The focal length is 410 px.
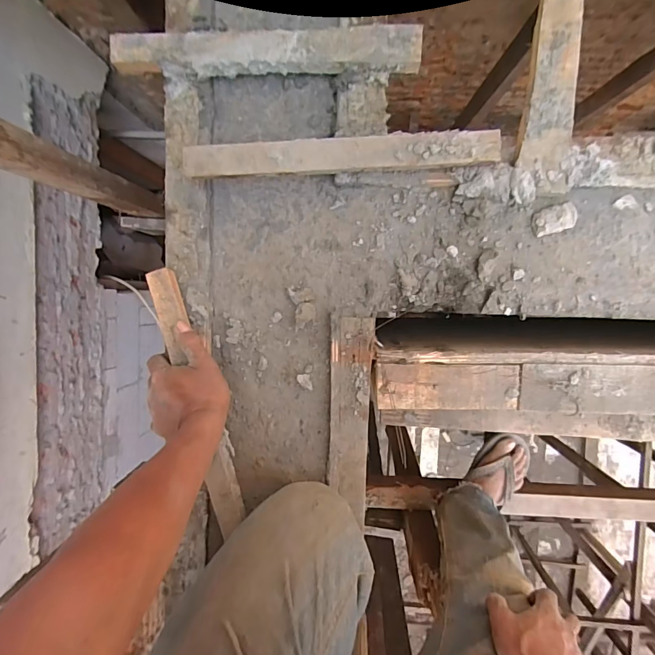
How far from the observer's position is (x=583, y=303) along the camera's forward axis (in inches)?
18.90

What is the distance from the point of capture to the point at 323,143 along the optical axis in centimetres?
43.8

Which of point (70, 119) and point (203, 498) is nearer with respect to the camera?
point (203, 498)

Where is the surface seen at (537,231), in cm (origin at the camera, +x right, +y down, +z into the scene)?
(24.6, -11.3, 47.6)

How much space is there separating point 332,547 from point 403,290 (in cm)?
28.6

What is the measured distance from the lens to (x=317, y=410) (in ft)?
1.682

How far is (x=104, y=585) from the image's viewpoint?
0.778 feet

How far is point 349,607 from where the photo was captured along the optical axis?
1.288ft

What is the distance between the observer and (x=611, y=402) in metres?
0.472

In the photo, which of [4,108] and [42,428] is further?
[42,428]

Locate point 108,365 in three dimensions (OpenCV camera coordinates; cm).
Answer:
(-99.2, 17.4, 184.2)

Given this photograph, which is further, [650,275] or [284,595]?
[650,275]

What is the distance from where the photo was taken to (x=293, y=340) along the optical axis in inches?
19.91

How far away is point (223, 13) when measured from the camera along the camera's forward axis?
18.75 inches

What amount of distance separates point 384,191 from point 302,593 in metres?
0.428

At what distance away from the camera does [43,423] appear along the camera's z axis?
1492 mm

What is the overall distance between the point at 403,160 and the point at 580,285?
0.839 ft

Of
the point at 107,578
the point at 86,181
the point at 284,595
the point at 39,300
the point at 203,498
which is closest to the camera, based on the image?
the point at 107,578

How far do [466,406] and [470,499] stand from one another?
0.434 metres

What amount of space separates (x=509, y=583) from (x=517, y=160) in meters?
0.542

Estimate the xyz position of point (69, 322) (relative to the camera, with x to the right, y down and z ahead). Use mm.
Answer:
(-1008, -21, 1587)

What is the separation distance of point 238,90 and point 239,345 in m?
0.306

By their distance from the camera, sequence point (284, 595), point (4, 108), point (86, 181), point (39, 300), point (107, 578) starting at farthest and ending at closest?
point (39, 300)
point (4, 108)
point (86, 181)
point (284, 595)
point (107, 578)
